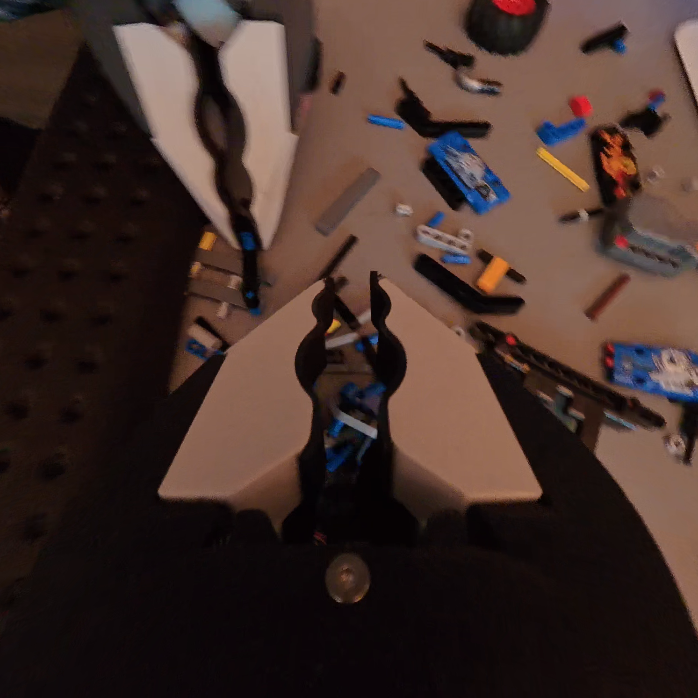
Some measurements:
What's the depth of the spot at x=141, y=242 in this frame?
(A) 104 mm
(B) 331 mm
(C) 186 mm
(C) 186 mm
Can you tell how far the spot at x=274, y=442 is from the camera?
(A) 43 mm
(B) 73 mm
(B) 73 mm
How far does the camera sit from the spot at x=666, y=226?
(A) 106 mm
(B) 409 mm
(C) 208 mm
(C) 208 mm
